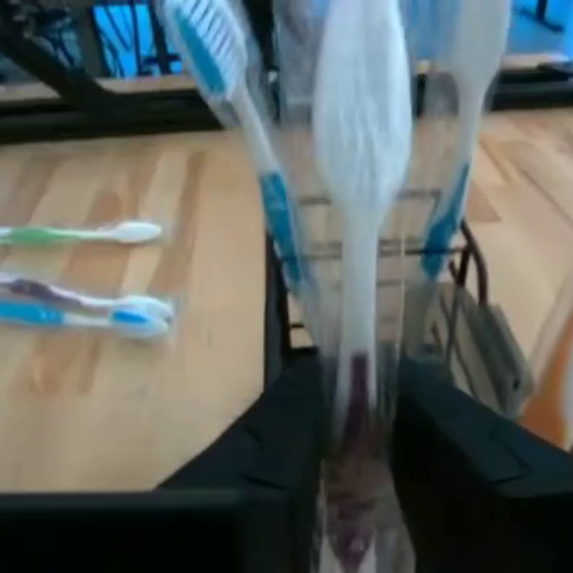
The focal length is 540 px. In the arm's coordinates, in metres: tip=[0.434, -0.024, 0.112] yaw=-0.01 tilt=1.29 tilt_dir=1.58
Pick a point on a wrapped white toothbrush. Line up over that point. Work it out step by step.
Wrapped white toothbrush: pixel (359, 113)
Going straight down, the gripper lands at: (361, 382)
Offset right in the picture ≈ 0.001 m
Offset up in the picture ≈ 0.012 m
Picture right, in the arm's axes = (cos(yaw), sin(yaw)) = (cos(-0.01), sin(-0.01)) = (1.000, -0.010)
Picture up, in the arm's axes = (-sin(yaw), cos(yaw)) = (0.010, 1.000)
Move = offset right · picture right + offset up · picture up = 0.001 · (1.000, -0.010) + 0.012 · (0.010, 1.000) = (0.001, 0.012) m
New position = tip + move = (0.434, -0.024) + (0.001, 0.012) = (0.435, -0.012) m
Distance to move = √(0.001² + 0.012²) = 0.012 m
Lined up already (within 0.02 m)? 0.012 < 0.02, so yes
